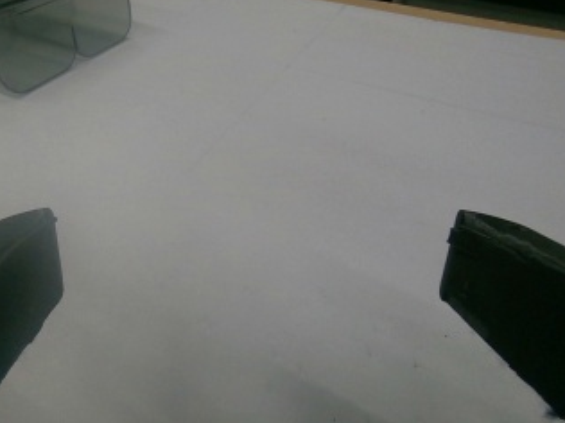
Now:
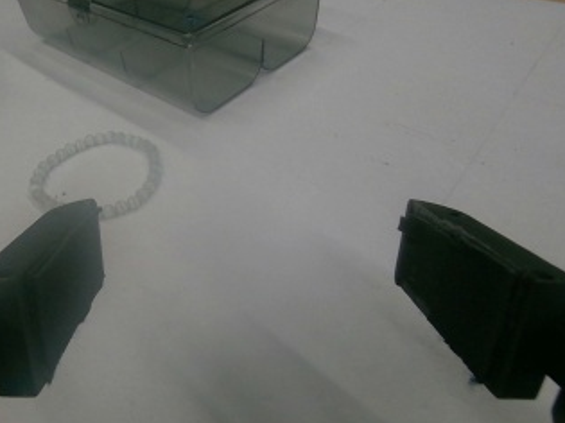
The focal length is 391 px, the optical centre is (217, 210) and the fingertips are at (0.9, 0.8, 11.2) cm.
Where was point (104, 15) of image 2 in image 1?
out of view
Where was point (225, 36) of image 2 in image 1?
[25, 20]
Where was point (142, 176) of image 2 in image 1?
out of view
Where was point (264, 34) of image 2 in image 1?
[73, 22]
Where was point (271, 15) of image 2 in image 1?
[76, 4]
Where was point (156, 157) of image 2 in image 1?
out of view
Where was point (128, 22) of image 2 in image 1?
out of view
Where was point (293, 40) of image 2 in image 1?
[108, 30]
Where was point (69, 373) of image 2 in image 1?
out of view
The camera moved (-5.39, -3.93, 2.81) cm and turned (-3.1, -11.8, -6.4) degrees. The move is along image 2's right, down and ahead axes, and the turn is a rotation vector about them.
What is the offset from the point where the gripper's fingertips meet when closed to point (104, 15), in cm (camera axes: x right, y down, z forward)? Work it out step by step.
Same point in image 1: out of view, so can't triangulate
Depth ≈ 21.8 cm
Right of the camera = (x - centre x) * depth / focal length = (104 - 217) * 21.8 / 391 = -6.3 cm
Down from the camera = (y - centre y) * depth / focal length = (15 - 210) * 21.8 / 391 = -10.9 cm
Offset = (right, down, depth) - fingertips = (-6.3, -10.9, 21.8) - (0.9, 0.8, 11.2) = (-7.2, -11.7, 10.6) cm
Between the fingers? no
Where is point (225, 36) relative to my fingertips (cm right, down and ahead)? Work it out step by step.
Same point in image 1: (25, 20)
Lens distortion: small
With the camera's turn undone = (25, 20) rotated by (3.1, 11.8, 6.4) degrees = (135, -8)
Parallax in x = 135 - 225 = -90 px
Pixels from centre = 135 - 217 = -82 px
Depth = (focal length * move right - pixels from centre * move ahead) / parallax = (391 * (-5.39) - (-82) * 2.81) / (-90) = (-2107.49 - (-230.42)) / (-90) = -1877.07 / (-90) = 20.9 cm
Right of the camera = (x - centre x) * depth / focal length = (225 - 217) * 20.9 / 391 = 0.4 cm
Down from the camera = (y - centre y) * depth / focal length = (36 - 210) * 20.9 / 391 = -9.3 cm
Offset = (right, down, depth) - fingertips = (0.4, -9.3, 20.9) - (0.9, 0.8, 11.2) = (-0.5, -10.1, 9.7) cm
Between the fingers? no
